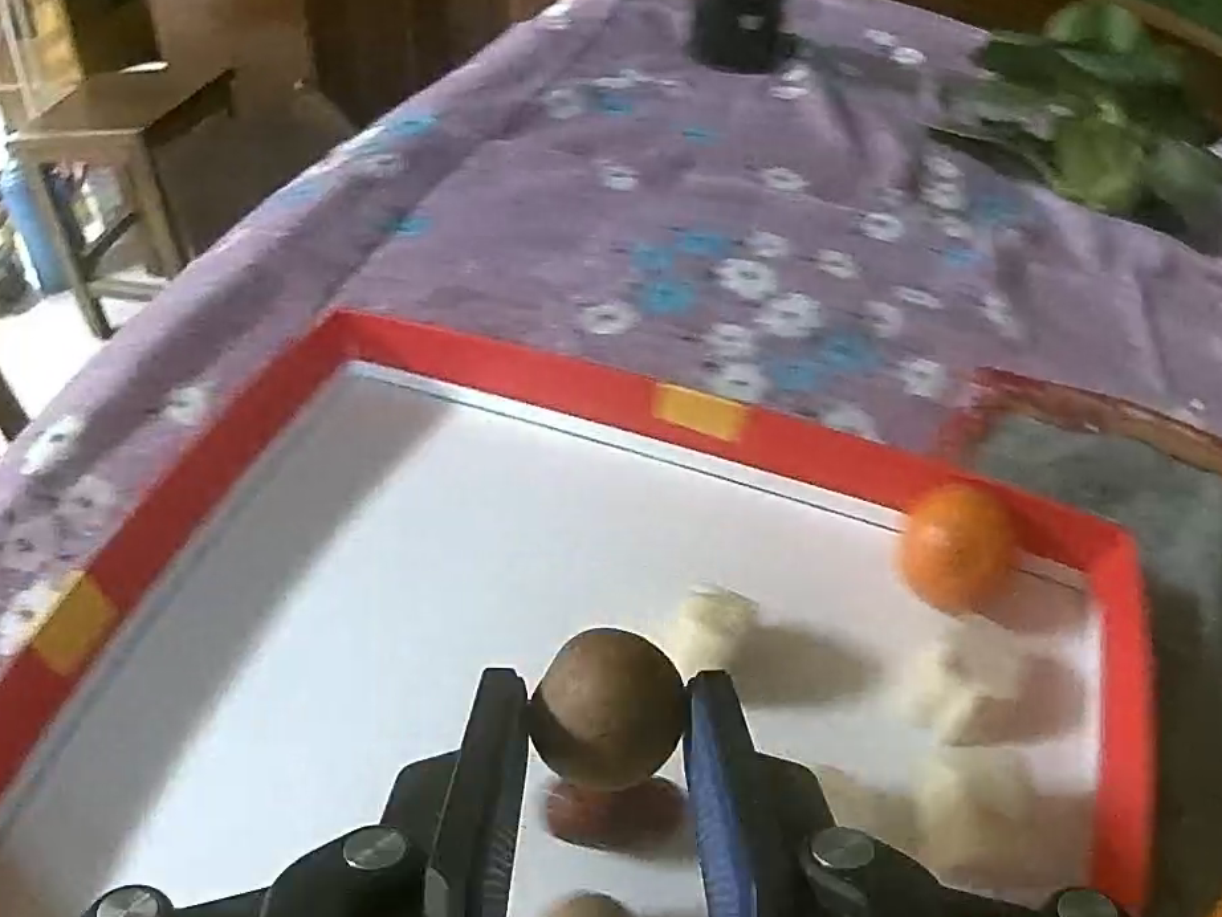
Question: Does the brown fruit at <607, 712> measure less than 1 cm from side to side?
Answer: Nope

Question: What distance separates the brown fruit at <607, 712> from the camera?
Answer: 11.4 cm

